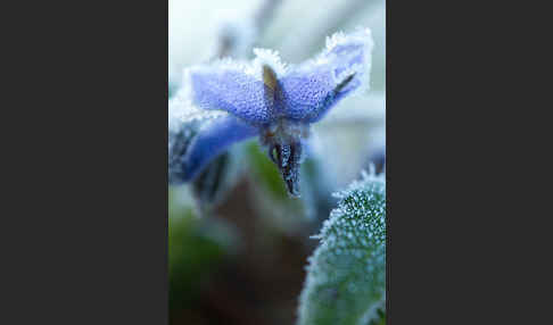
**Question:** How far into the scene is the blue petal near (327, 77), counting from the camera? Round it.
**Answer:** 0.11 m

